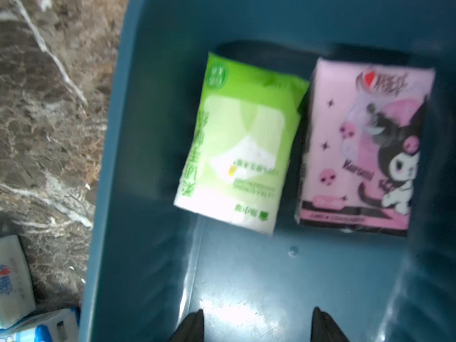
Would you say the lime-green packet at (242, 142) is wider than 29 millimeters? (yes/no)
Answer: yes
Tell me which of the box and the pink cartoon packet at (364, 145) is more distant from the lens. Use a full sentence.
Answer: From the camera's viewpoint, the farther of the box and the pink cartoon packet at (364, 145) is the box.
